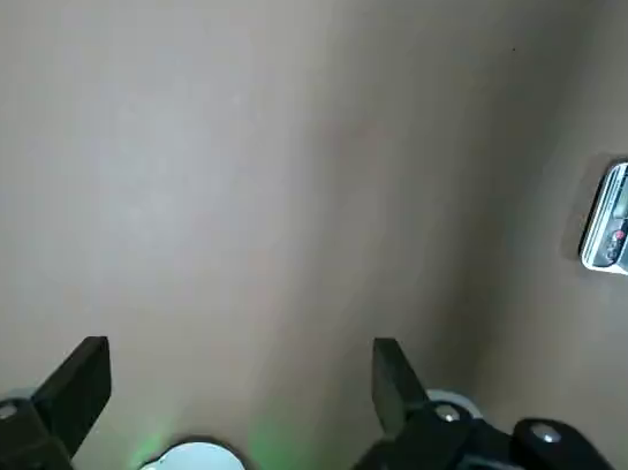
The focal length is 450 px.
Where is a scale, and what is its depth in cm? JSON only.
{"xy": [614, 218], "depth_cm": 58.3}
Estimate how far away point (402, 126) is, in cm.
56.9
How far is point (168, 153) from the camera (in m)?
0.575
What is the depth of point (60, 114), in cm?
56.1
